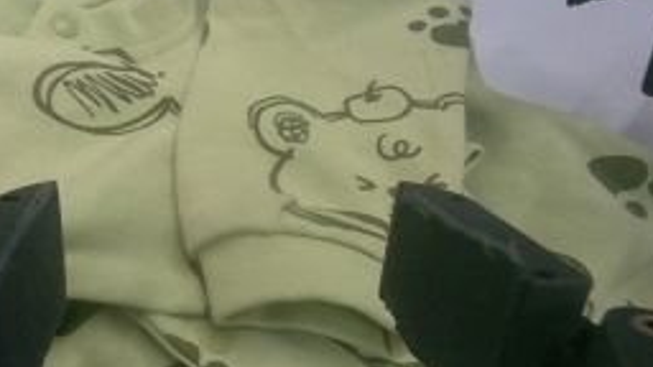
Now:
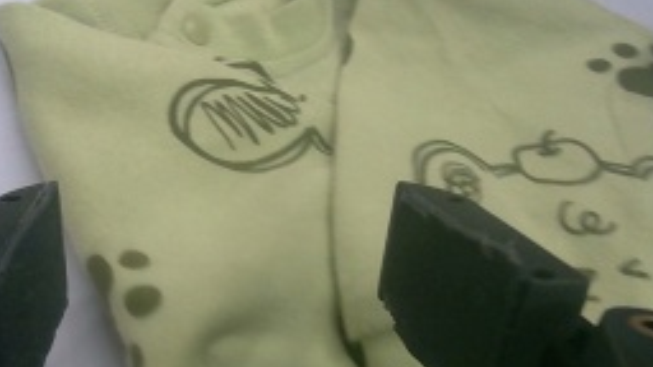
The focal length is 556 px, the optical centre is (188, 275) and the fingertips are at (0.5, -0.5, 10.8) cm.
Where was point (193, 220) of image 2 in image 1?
[50, 171]
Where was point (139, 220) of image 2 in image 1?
[1, 173]
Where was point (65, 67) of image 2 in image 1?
out of view
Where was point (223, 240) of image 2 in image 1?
[75, 184]
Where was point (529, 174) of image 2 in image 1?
[355, 117]
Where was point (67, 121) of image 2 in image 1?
out of view
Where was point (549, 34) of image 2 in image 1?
[375, 4]
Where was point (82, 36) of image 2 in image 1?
out of view
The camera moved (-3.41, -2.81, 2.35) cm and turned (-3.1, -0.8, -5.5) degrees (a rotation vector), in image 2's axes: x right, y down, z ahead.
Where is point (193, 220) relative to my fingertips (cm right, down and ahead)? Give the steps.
Match in image 1: (50, 171)
Lens distortion: small
Corrected for the turn = (50, 171) rotated by (3.1, 0.8, 5.5) degrees = (69, 127)
Parallax in x = 69 - 193 = -124 px
Pixels from centre = 69 - 188 = -119 px
Depth = (focal length · move right - pixels from centre · move ahead) / parallax = (556 · (-3.41) - (-119) · 2.35) / (-124) = (-1895.96 - (-279.65)) / (-124) = -1616.31 / (-124) = 13.0 cm
Right of the camera = (x - centre x) · depth / focal length = (193 - 188) · 13.0 / 556 = 0.1 cm
Down from the camera = (y - centre y) · depth / focal length = (220 - 275) · 13.0 / 556 = -1.3 cm
From the fingertips = (right, down, depth) - fingertips = (0.1, -1.3, 13.0) - (0.5, -0.5, 10.8) = (-0.4, -0.8, 2.2) cm
Would the fingertips close on that exact spot? no
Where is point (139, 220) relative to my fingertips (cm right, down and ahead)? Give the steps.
Match in image 1: (1, 173)
Lens distortion: small
Corrected for the turn = (1, 173) rotated by (3.1, 0.8, 5.5) degrees = (19, 125)
Parallax in x = 19 - 139 = -120 px
Pixels from centre = 19 - 188 = -169 px
Depth = (focal length · move right - pixels from centre · move ahead) / parallax = (556 · (-3.41) - (-169) · 2.35) / (-120) = (-1895.96 - (-397.15)) / (-120) = -1498.81 / (-120) = 12.5 cm
Right of the camera = (x - centre x) · depth / focal length = (139 - 188) · 12.5 / 556 = -1.1 cm
Down from the camera = (y - centre y) · depth / focal length = (220 - 275) · 12.5 / 556 = -1.2 cm
From the fingertips = (right, down, depth) - fingertips = (-1.1, -1.2, 12.5) - (0.5, -0.5, 10.8) = (-1.6, -0.7, 1.7) cm
Would the fingertips close on that exact spot? no
